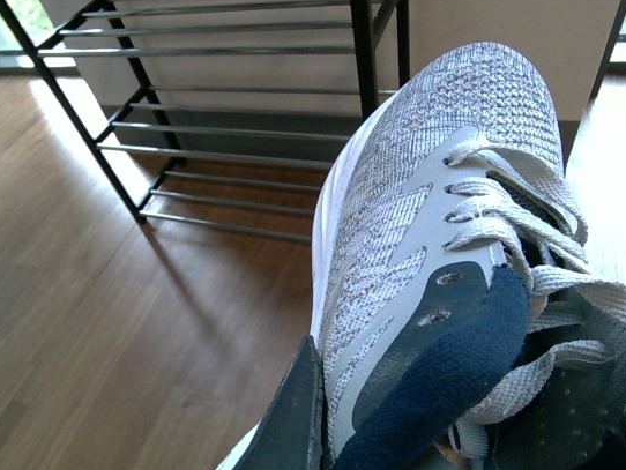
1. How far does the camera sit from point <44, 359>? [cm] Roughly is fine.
I'd say 79 cm.
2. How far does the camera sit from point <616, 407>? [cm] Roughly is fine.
I'd say 10 cm.
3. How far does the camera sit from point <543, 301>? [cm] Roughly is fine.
I'd say 10 cm.
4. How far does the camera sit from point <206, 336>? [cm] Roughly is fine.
I'd say 76 cm.
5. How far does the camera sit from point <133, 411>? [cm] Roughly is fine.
I'd say 70 cm.
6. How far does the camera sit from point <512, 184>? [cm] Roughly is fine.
I'd say 11 cm.
